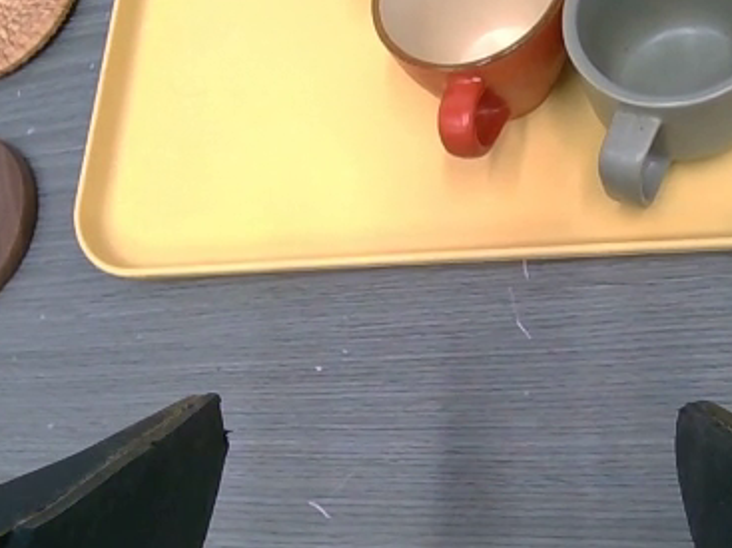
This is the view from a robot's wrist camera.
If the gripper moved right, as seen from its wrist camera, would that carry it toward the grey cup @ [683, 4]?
Yes.
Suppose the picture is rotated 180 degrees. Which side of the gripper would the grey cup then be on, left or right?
Left.
